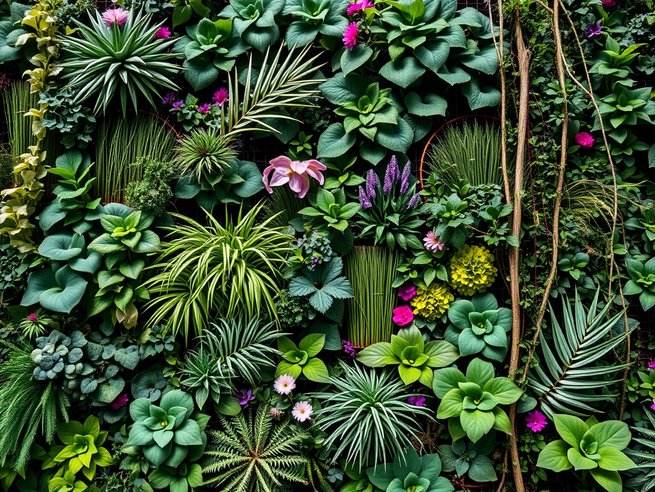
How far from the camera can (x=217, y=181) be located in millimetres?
2680

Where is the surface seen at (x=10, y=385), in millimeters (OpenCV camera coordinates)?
(-1602, 703, 2459)

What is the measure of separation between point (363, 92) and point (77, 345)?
2065 millimetres

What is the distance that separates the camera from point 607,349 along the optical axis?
8.18 ft

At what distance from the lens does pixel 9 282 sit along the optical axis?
269 centimetres

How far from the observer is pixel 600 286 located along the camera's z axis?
8.75ft

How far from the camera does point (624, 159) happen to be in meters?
2.79

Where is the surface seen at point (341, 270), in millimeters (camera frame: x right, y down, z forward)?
(80, 133, 2701)

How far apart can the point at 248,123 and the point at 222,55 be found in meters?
0.44

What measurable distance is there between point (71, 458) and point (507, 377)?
2350mm

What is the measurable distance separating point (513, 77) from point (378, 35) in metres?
0.80

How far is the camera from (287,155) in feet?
9.44

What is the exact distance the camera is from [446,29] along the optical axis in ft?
8.87

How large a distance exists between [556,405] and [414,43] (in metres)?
2.04

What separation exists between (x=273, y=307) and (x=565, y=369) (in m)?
1.57

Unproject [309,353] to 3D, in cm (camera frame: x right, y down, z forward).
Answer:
(-9, 58, 262)

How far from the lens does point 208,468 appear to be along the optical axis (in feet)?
7.98

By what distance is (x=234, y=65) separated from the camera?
2799mm
